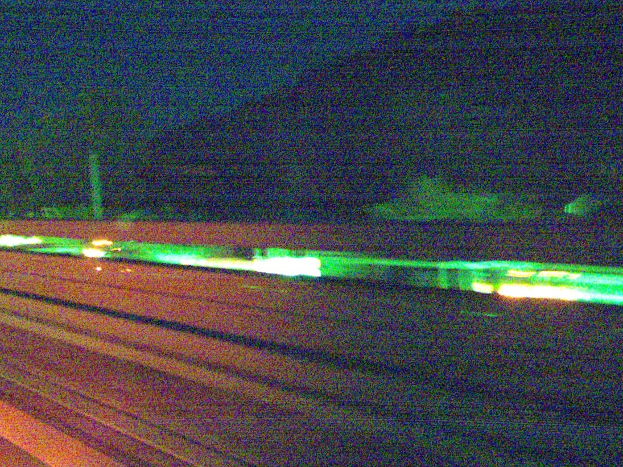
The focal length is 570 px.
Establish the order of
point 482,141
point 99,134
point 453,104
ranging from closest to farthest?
1. point 482,141
2. point 453,104
3. point 99,134

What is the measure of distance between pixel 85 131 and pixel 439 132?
5233cm

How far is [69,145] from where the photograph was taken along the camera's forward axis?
2999 inches

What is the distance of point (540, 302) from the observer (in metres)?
2.24

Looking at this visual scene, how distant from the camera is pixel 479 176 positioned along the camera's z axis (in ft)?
131

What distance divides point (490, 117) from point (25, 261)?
117 feet

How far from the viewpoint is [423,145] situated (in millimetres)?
40836

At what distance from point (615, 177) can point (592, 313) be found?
81303mm

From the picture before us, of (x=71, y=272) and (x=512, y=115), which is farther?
(x=512, y=115)

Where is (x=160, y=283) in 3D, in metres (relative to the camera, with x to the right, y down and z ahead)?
(-5.59, 1.79, 20.89)

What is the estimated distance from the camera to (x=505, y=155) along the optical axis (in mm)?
38831

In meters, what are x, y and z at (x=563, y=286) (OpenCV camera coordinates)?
(1.06, 0.22, 2.46)

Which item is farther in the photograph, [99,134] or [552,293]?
[99,134]

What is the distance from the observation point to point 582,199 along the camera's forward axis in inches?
2742

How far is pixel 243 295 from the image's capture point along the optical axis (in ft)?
67.1

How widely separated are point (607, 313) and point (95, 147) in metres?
79.3

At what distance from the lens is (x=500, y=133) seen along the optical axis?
3806cm

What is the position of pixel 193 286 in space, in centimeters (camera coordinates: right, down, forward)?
(-484, 208, 2303)

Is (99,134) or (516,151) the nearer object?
(516,151)

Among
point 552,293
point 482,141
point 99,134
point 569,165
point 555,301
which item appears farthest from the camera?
point 99,134

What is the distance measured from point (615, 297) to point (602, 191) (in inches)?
3116

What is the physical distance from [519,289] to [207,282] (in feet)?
68.5

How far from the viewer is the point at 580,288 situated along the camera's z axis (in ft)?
7.59
